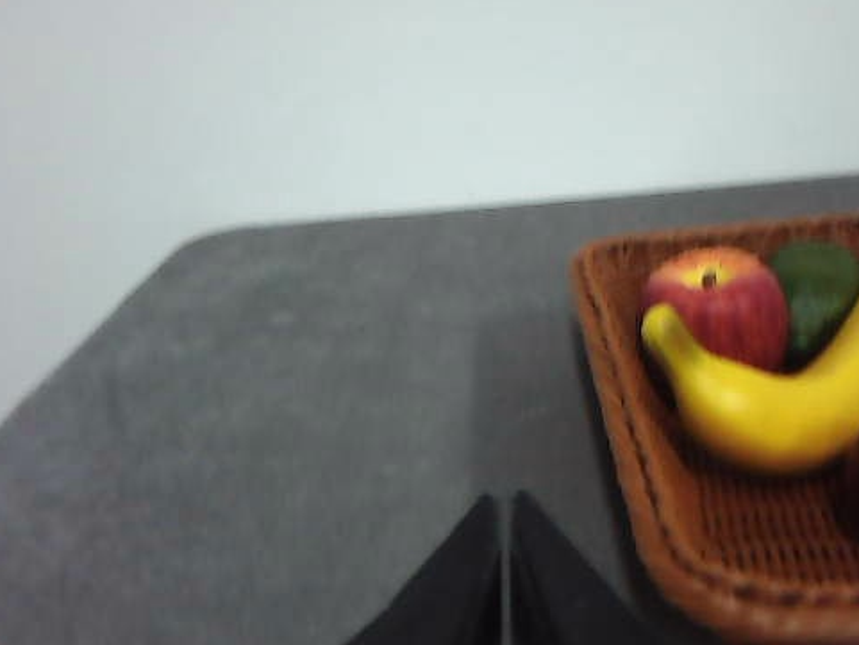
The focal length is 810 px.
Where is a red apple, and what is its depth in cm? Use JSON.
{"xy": [729, 299], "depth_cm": 35.4}
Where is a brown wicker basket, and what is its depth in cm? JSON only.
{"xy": [752, 554], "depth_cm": 30.2}
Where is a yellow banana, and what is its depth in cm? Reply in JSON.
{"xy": [768, 420], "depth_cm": 30.5}
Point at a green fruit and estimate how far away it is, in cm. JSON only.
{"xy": [820, 276], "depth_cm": 39.1}
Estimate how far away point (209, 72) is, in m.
0.666
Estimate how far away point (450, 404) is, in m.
0.427
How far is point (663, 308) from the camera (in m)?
0.306
